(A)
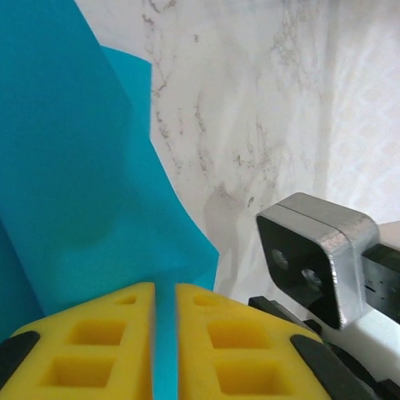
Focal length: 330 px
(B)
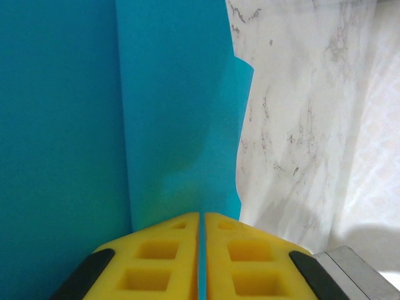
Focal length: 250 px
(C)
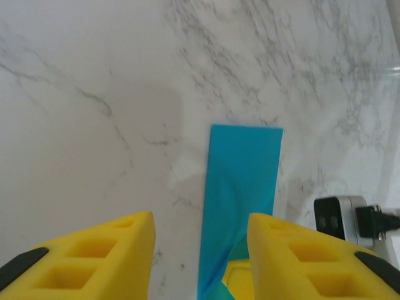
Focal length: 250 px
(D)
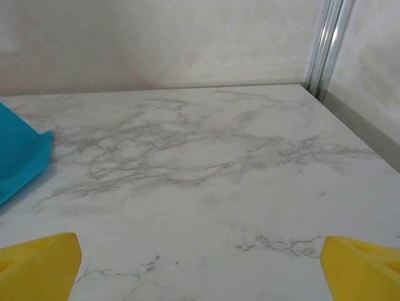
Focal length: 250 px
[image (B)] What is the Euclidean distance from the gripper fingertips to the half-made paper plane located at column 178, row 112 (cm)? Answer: 4.5 centimeters
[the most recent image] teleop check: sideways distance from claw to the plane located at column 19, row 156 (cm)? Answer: left: 22.3 centimeters
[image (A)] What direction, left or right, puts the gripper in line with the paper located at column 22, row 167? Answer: left
